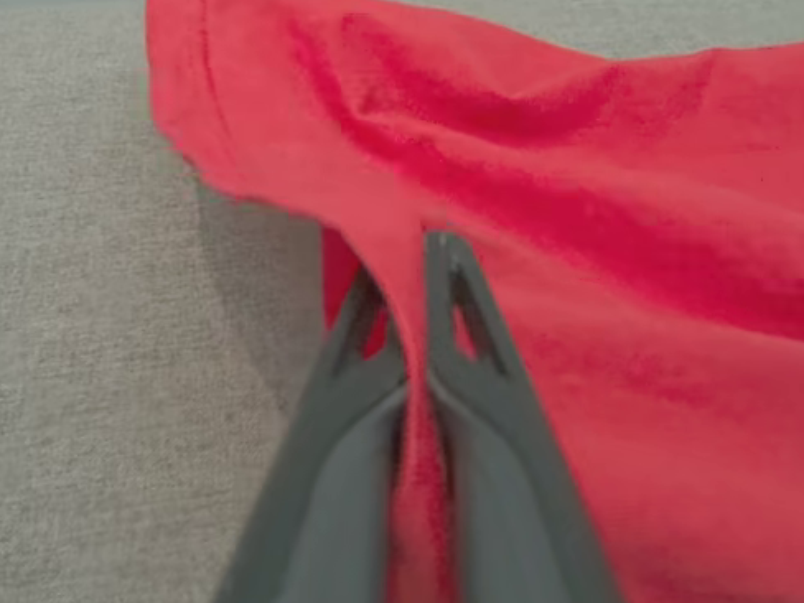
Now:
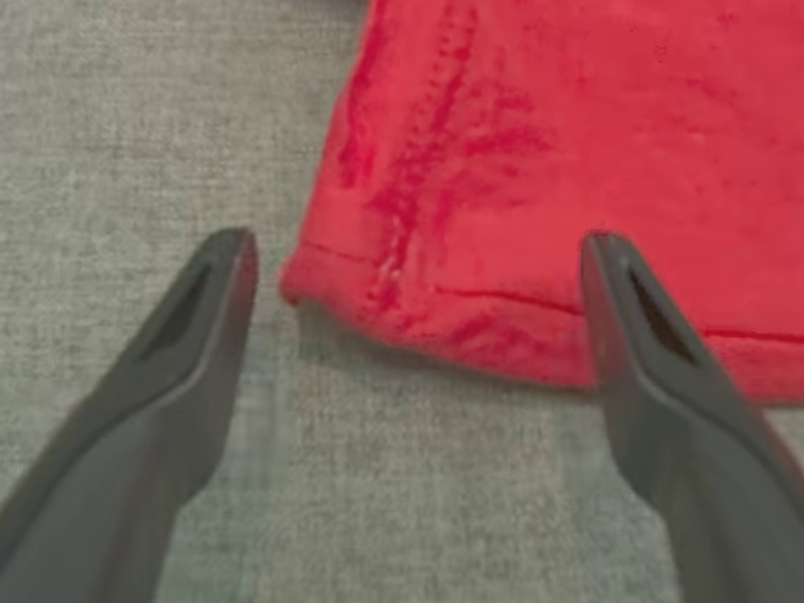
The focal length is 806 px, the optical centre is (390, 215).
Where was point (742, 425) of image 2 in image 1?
on the gripper
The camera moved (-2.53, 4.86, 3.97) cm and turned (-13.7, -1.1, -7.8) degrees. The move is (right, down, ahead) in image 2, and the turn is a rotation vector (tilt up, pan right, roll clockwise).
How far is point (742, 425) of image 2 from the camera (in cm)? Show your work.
Same point in image 1: it moves with the camera, so can't triangulate
Estimated depth ≈ 7.6 cm
